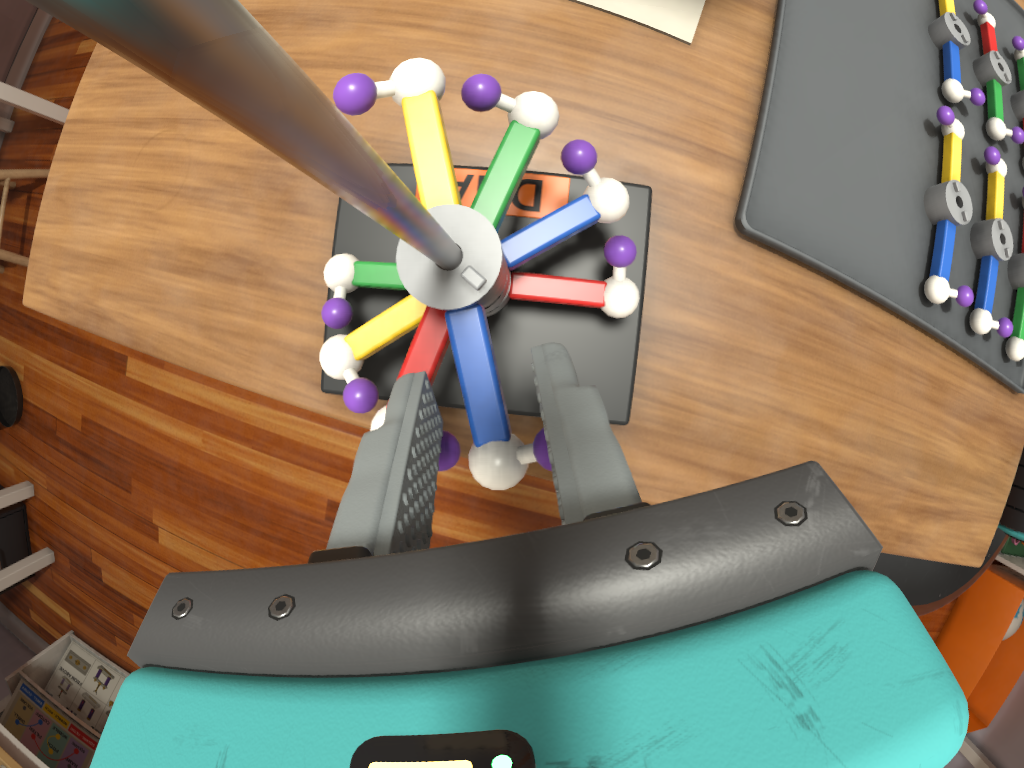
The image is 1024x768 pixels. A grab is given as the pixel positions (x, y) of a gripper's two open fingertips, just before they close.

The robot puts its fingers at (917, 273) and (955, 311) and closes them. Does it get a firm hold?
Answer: Yes

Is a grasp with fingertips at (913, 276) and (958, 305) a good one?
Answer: Yes

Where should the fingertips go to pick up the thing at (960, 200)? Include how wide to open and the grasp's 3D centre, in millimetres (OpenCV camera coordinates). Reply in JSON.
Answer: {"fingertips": [[916, 225], [966, 235]], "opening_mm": 60, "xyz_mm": [304, -108, 242]}

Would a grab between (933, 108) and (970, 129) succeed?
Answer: No

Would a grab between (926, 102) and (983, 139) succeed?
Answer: No

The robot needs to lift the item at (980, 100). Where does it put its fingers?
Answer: [[926, 63], [964, 86]]

